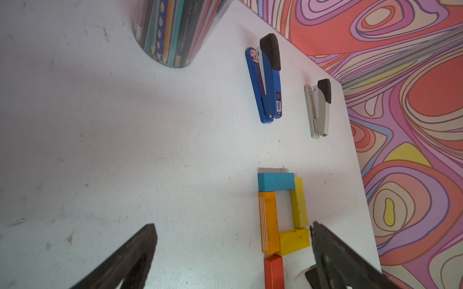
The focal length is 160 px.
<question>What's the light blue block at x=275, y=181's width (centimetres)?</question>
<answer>Side to side, the width of the light blue block at x=275, y=181 is about 2.8 centimetres.</answer>
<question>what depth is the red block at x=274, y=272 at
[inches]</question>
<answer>In this image, the depth of the red block at x=274, y=272 is roughly 9.8 inches.</answer>
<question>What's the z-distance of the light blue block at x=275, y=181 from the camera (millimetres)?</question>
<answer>From where the picture was taken, the light blue block at x=275, y=181 is about 282 millimetres away.</answer>
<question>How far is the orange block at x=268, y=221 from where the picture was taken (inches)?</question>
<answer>The estimated depth of the orange block at x=268, y=221 from the camera is 10.2 inches.</answer>
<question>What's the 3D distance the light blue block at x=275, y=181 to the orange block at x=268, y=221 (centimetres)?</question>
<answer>The straight-line distance between the light blue block at x=275, y=181 and the orange block at x=268, y=221 is 6.1 centimetres.</answer>
